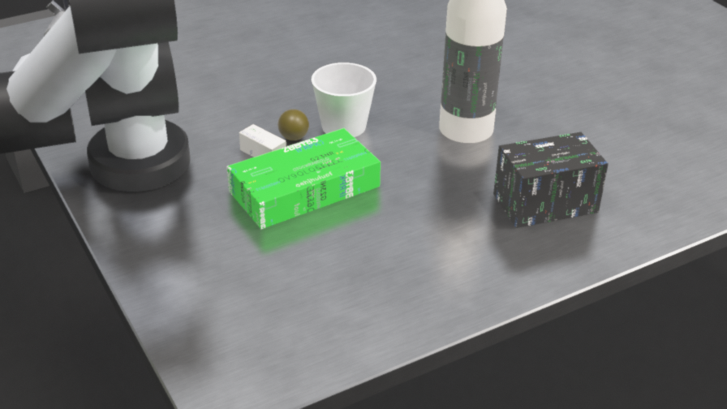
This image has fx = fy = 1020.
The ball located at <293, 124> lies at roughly 137 cm from the camera.
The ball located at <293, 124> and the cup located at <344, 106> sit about 7 cm from each other.
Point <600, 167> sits 123 cm from the camera.
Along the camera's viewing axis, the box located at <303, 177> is 126 cm out.
